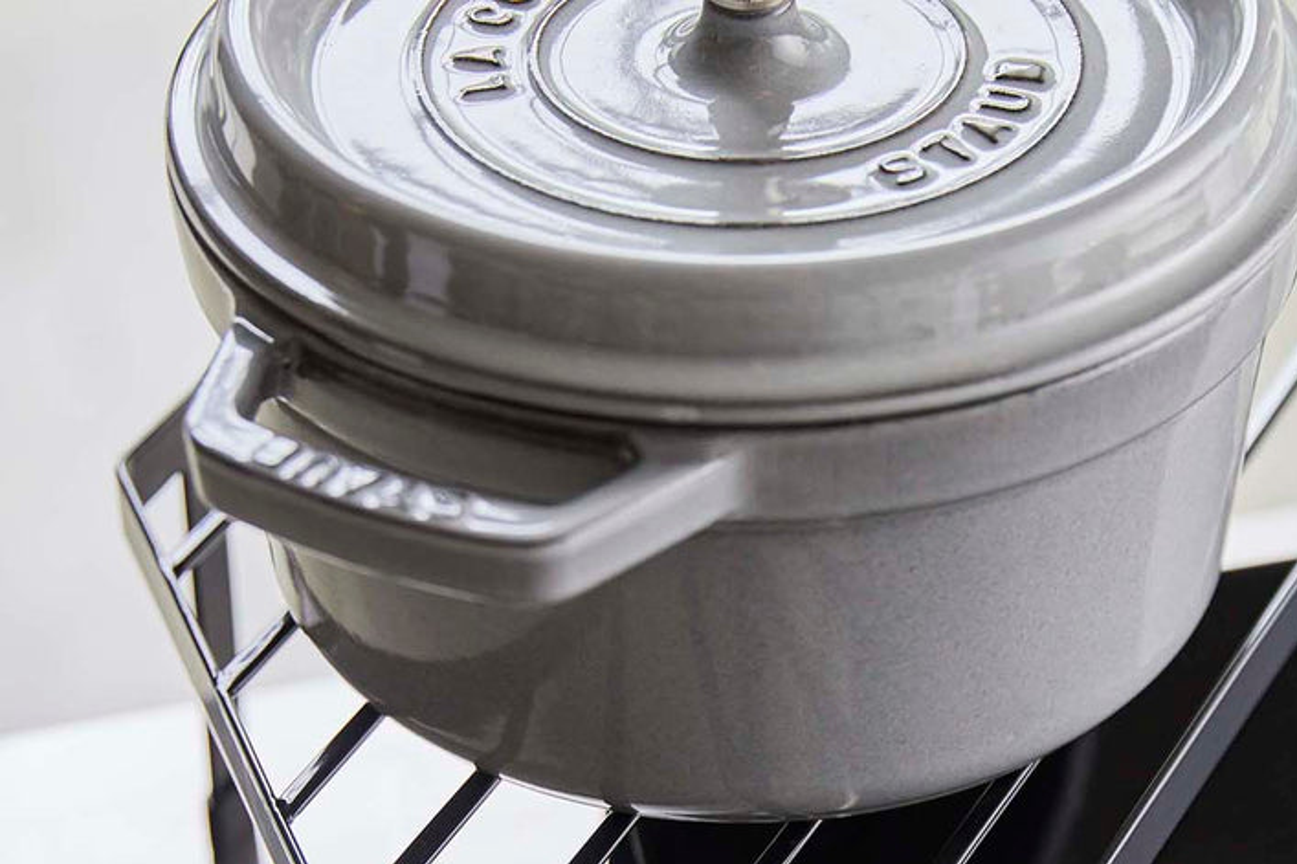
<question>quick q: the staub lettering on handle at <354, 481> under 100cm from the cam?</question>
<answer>yes</answer>
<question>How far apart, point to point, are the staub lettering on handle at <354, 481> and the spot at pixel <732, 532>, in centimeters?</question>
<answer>around 7.1cm</answer>
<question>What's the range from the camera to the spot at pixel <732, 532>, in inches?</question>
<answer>around 26.4in</answer>
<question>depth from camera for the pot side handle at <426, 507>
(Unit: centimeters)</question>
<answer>around 64.4cm</answer>
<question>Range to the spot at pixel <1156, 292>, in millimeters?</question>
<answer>around 673mm</answer>
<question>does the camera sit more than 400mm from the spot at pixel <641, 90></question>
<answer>yes</answer>
